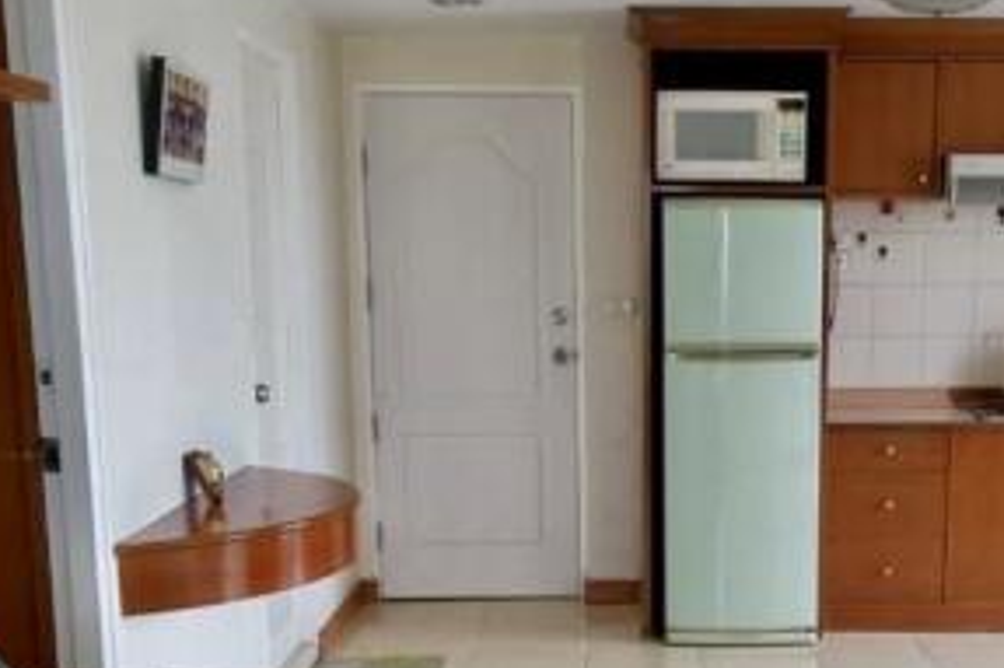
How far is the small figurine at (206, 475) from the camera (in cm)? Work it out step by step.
Opposite edges: (200, 449), (209, 509)
True size ~ 15.0 cm
Size in the image = sqrt((209 - 200)**2 + (509 - 449)**2) = 61 px
Focal length ~ 1390 px
Depth = focal length * true size / size in the image = 1390 * 15.0 / 61 = 341.8 cm
